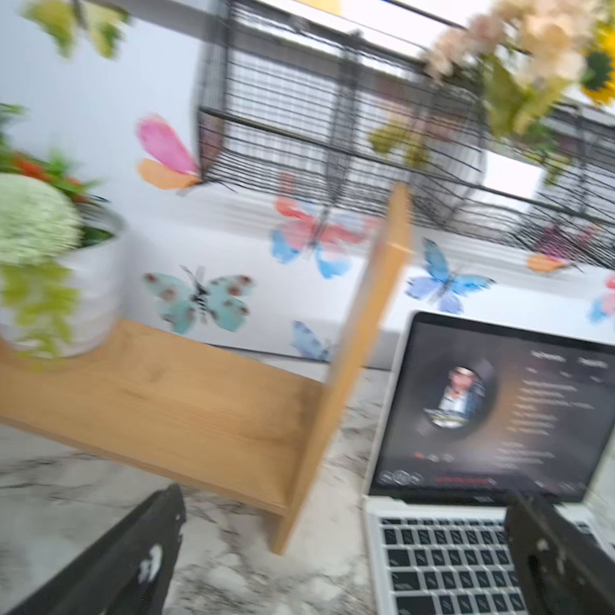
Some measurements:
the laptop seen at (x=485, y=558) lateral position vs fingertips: 147 millimeters right
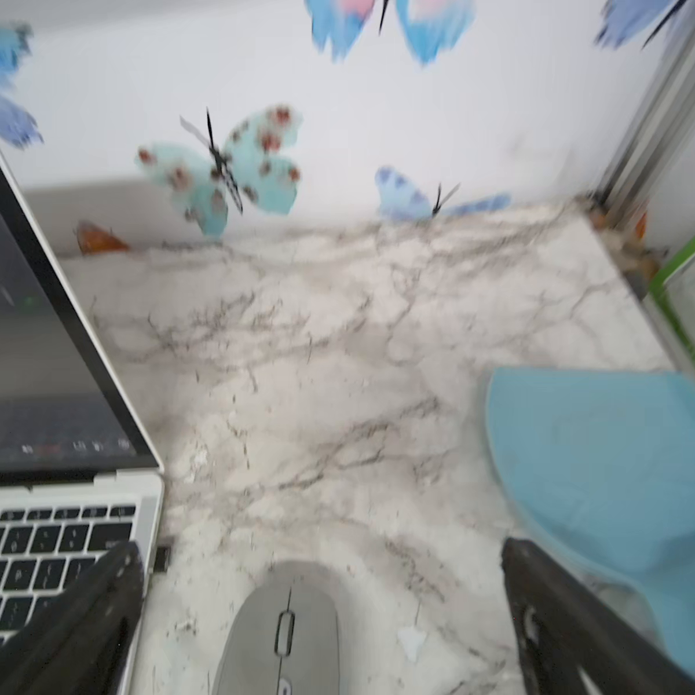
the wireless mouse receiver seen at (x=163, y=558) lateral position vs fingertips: 97 millimeters left
